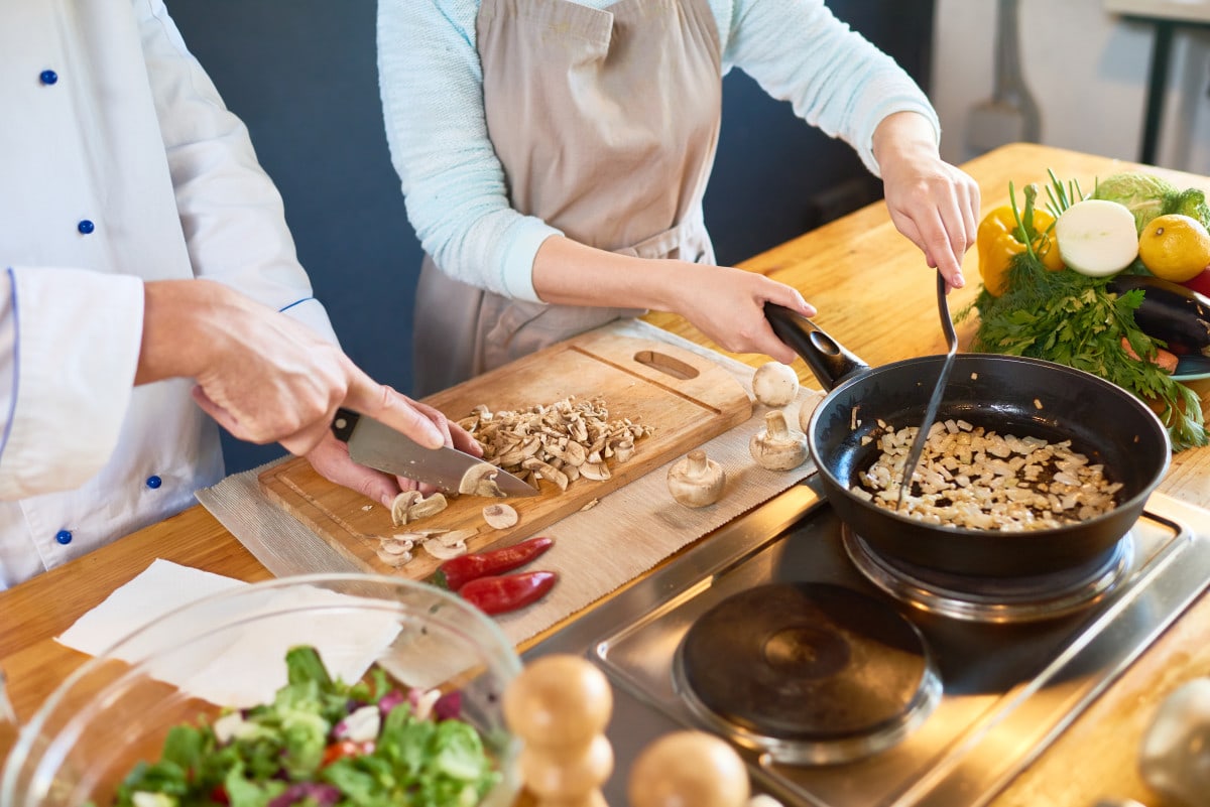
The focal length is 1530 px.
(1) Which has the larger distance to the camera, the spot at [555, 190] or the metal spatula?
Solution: the spot at [555, 190]
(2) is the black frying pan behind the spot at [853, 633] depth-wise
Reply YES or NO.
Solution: YES
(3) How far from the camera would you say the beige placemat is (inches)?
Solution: 45.2 inches
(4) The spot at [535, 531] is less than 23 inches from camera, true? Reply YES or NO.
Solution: NO
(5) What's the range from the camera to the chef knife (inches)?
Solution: 46.1 inches
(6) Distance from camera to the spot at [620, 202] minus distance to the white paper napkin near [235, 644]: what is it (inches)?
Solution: 19.4 inches
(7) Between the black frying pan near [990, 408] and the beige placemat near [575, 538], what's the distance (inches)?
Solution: 13.0 inches
